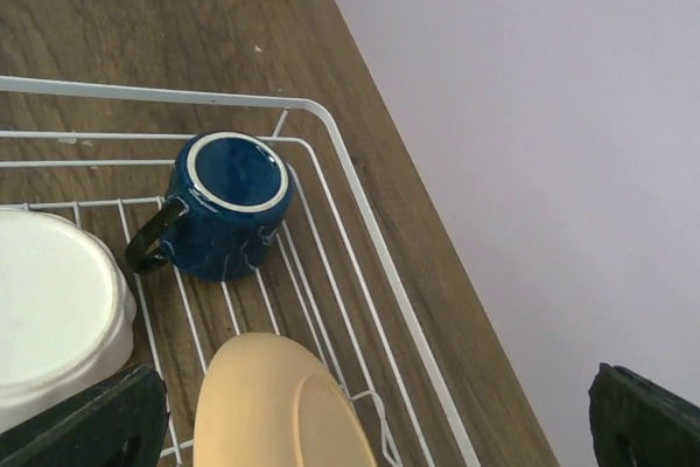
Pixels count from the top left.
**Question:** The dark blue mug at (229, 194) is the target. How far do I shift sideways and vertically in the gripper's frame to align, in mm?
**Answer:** 100 left and 37 down

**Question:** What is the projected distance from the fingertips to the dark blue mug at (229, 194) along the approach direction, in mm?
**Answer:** 213

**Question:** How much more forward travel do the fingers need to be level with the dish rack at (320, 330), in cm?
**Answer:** 25.6

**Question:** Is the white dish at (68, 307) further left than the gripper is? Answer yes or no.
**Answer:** Yes.

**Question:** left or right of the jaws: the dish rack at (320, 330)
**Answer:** left

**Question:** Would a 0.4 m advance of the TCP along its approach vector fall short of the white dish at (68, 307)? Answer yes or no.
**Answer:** No.

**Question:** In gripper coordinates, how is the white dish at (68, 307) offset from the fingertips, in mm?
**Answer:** 178 left, 79 down and 141 forward

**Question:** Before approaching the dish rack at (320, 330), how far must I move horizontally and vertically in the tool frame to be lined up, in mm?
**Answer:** 50 left and 182 down

